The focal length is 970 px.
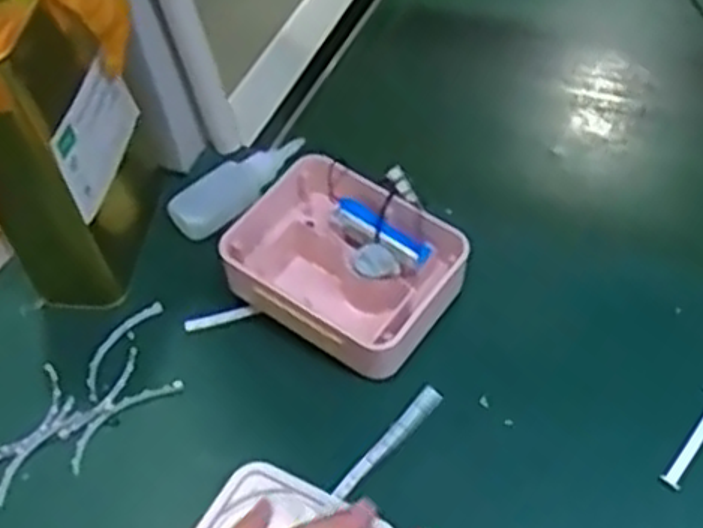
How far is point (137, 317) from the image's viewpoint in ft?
2.035

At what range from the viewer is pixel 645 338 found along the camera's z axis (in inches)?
22.29

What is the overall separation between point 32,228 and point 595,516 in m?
0.368

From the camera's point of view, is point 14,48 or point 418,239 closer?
point 14,48

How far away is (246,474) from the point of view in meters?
0.500

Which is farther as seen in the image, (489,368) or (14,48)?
(489,368)

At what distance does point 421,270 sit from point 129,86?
22.4cm

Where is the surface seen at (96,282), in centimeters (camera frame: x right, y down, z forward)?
(-16.4, 1.2, 63.1)

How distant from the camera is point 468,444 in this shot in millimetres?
544

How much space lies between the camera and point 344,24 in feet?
2.958

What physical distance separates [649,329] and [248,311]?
0.247 m

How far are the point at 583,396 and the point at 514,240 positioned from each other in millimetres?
125

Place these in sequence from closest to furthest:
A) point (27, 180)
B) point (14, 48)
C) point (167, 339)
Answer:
1. point (14, 48)
2. point (27, 180)
3. point (167, 339)

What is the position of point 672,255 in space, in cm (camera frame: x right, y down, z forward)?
(21.1, -0.5, 62.7)

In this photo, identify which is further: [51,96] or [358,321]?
[358,321]

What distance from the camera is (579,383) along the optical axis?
0.553 meters

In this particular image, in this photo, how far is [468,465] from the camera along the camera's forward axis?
0.539m

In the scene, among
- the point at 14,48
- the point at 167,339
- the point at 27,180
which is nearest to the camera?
the point at 14,48

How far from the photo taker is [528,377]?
0.559 meters

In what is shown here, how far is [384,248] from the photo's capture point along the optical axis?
586 millimetres

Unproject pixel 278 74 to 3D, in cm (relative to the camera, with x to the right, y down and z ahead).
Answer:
(-6.6, -17.0, 87.0)

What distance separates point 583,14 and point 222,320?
0.603m

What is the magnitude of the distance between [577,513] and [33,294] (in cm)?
36.5
